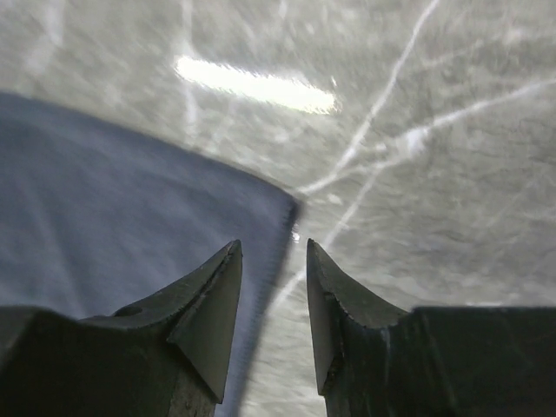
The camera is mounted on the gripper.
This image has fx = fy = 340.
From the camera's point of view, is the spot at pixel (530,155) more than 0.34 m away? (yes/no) no
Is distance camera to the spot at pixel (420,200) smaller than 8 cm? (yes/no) no
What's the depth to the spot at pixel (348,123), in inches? roughly 7.8 in
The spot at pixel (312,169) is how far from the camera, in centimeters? roughly 21.0 cm
